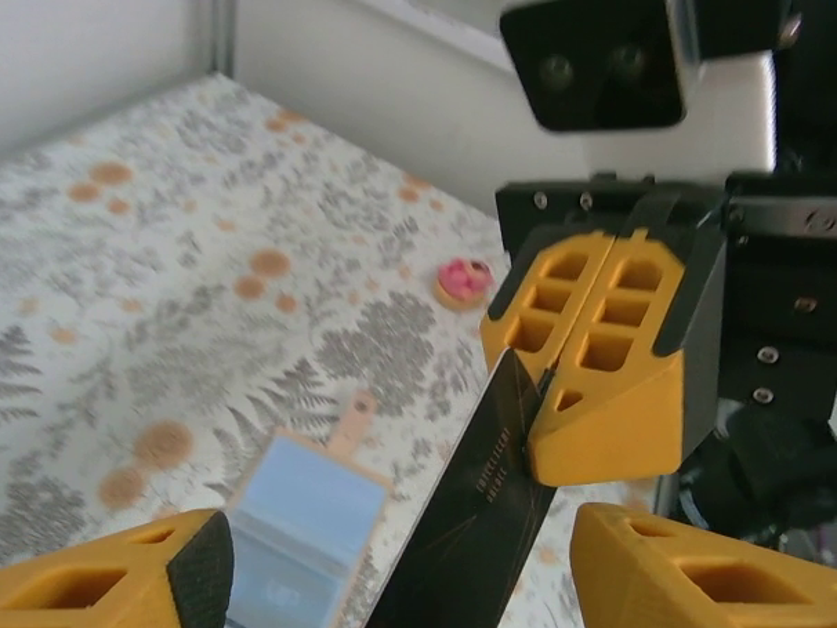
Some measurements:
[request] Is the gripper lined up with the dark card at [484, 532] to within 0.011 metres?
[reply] No.
